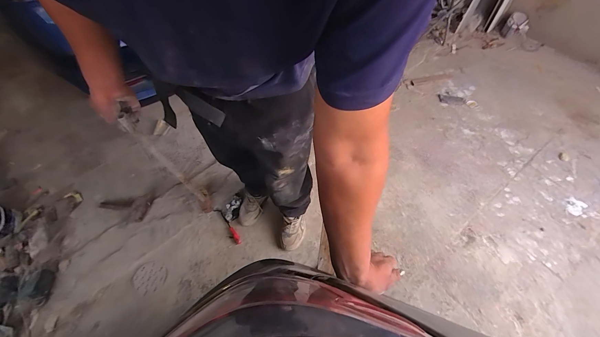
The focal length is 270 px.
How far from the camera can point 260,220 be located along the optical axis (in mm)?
1302

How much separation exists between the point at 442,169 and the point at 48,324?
1916 mm

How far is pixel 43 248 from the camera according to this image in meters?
1.239

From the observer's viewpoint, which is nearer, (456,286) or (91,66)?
(91,66)

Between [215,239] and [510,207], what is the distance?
1.404 metres

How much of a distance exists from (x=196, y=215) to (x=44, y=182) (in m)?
0.931

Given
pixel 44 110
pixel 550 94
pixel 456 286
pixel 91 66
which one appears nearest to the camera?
pixel 91 66

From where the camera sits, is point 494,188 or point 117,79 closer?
point 117,79

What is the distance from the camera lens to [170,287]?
1.168 m

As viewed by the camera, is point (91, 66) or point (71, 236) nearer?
point (91, 66)

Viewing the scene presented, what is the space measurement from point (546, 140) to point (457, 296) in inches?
40.04

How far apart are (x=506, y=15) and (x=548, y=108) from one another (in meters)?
0.777

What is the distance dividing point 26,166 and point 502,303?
8.199 ft

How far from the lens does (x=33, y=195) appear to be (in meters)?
1.475

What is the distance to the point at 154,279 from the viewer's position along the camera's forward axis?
1.178 m

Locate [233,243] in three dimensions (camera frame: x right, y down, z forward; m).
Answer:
(-0.313, 0.353, 1.271)

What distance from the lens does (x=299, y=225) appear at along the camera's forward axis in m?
1.235

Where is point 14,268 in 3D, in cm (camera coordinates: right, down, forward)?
(-129.7, 45.4, 122.8)

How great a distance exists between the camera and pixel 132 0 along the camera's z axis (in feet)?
0.832

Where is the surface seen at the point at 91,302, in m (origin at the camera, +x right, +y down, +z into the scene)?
(-0.924, 0.592, 1.198)

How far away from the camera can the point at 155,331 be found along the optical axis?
1085mm

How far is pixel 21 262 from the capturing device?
122.8 cm

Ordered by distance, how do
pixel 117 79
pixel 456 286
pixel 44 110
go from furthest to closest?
pixel 44 110, pixel 456 286, pixel 117 79
